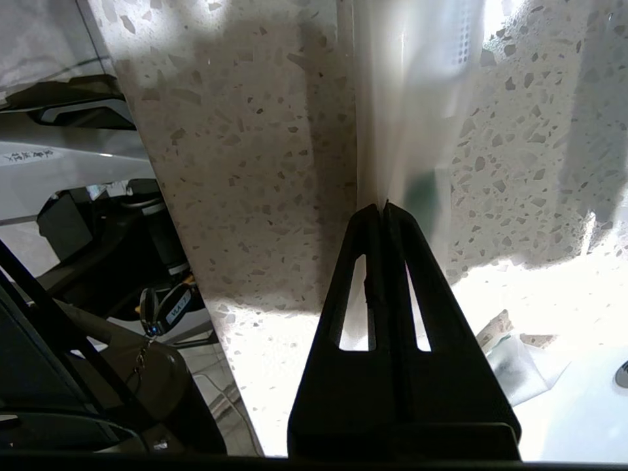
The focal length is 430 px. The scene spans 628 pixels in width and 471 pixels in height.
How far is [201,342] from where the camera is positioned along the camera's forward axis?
1.108 meters

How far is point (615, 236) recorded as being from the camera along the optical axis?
141 mm

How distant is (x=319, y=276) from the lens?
0.484 ft

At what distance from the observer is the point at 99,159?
2.486 ft

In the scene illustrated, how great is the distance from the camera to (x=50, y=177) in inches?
31.11

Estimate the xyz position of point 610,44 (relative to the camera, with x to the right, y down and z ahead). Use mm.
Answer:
(80, -51, 108)

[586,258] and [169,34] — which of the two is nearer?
[169,34]

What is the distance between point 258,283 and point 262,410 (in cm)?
7.0

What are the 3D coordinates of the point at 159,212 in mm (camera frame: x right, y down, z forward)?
(-304, -46, 871)

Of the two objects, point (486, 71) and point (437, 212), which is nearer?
point (486, 71)

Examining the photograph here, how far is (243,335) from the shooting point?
6.38 inches

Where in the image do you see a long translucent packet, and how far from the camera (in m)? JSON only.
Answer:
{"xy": [408, 99], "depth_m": 0.115}

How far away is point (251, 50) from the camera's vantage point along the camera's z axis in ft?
0.359

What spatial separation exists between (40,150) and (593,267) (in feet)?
2.739

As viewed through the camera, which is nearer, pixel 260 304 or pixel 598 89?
pixel 598 89

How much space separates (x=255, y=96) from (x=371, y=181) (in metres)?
0.041

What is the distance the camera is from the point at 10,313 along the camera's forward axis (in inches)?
9.71

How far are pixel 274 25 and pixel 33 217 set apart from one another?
955 mm
